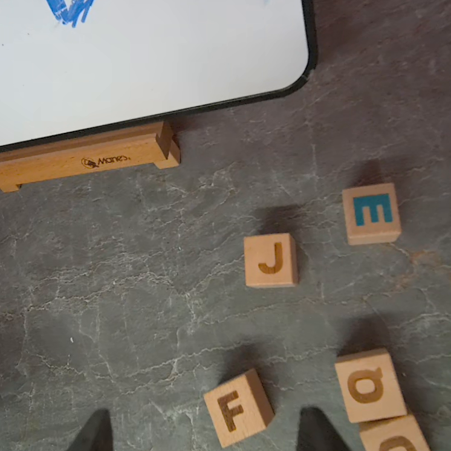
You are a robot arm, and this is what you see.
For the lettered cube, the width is 3 centimeters.
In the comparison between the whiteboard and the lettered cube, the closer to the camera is the lettered cube.
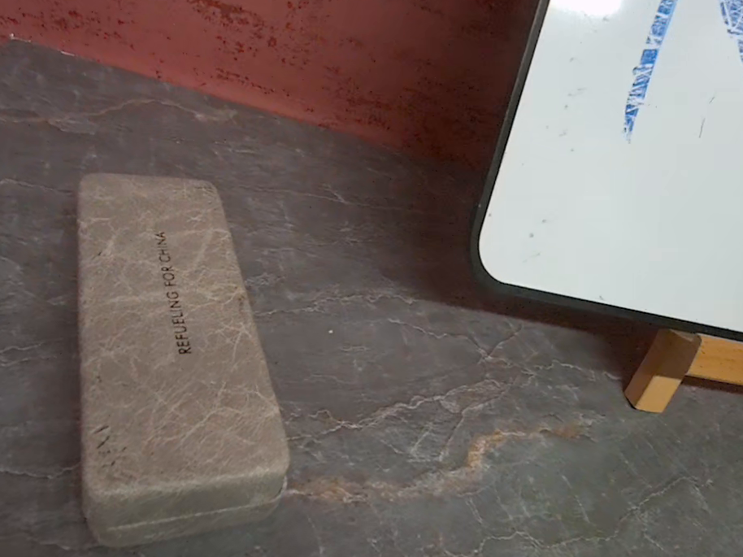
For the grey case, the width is 6 centimeters.
